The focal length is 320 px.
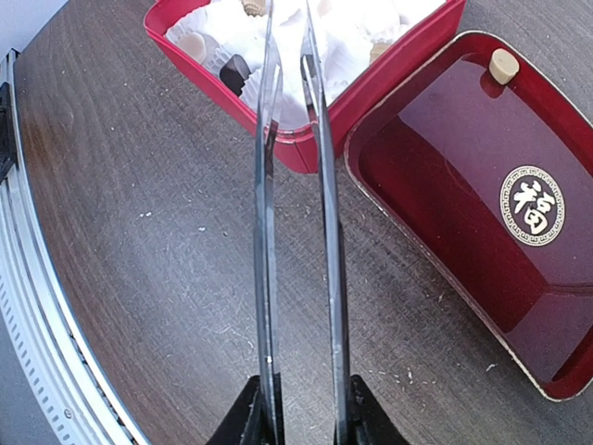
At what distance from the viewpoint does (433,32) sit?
165 millimetres

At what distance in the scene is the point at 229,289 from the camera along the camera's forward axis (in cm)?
20.5

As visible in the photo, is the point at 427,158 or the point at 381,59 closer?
the point at 381,59

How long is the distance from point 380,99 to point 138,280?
8.59 inches

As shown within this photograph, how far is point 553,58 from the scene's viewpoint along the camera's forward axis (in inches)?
7.33

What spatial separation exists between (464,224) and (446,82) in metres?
0.10

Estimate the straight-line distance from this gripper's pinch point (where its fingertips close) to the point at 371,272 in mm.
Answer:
109

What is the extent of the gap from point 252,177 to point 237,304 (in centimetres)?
8.7

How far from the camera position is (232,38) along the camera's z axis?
0.706 ft

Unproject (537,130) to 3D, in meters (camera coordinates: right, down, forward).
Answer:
(0.176, -0.066, 0.180)

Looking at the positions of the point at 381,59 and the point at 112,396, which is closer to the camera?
the point at 381,59

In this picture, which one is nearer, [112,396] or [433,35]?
[433,35]

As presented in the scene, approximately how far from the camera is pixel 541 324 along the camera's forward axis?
0.16m

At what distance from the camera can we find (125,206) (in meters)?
0.23

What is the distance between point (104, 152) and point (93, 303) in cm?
13.7

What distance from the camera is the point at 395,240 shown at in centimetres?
19.1

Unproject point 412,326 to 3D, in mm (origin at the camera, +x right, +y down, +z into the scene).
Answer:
(70, 66, 180)

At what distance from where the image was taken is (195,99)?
0.24 meters

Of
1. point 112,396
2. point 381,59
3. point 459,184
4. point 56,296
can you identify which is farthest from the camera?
point 56,296

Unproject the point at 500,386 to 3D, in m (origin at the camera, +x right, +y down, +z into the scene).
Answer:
(0.134, 0.111, 0.160)

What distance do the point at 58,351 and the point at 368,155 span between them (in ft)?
1.07

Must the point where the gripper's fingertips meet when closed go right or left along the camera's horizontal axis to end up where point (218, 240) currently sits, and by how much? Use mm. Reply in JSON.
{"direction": "left", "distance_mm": 59}

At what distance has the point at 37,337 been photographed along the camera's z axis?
22.9cm

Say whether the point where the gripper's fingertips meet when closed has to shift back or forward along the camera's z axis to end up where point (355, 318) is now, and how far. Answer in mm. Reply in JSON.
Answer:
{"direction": "forward", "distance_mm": 95}

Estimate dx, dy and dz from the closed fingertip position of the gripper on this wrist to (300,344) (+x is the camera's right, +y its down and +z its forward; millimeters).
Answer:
(-2, 25, 99)

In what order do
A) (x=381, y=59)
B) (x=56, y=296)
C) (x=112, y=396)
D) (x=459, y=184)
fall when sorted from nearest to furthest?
(x=381, y=59) → (x=459, y=184) → (x=112, y=396) → (x=56, y=296)

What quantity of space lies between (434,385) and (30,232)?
40.1cm
